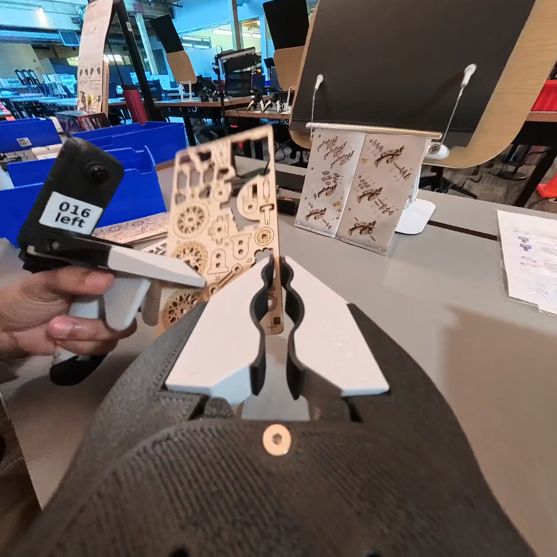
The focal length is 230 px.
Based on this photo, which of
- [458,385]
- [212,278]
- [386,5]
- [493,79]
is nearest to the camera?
[212,278]

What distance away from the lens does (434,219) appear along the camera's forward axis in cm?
45.6

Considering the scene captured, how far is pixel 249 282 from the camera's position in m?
0.106

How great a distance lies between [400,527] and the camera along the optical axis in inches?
1.54

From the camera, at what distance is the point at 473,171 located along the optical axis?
2764 mm

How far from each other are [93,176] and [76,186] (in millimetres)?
16

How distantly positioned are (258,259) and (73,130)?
1.183 meters

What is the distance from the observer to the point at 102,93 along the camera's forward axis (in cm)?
92.3

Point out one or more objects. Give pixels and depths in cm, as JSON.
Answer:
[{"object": "instruction page", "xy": [358, 186], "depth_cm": 37.4}, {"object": "paper", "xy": [530, 259], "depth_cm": 34.9}]

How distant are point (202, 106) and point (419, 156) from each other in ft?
8.909

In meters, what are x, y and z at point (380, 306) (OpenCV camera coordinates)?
(0.128, 0.035, 0.291)

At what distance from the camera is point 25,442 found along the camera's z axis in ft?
0.634

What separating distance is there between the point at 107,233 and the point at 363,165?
47.3 cm

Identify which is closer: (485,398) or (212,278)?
(212,278)

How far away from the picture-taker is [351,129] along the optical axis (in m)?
0.362

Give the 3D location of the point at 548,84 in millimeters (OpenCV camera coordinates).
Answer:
(1212, -868, 1048)

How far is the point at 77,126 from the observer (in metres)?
0.845

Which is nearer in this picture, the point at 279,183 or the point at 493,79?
the point at 493,79
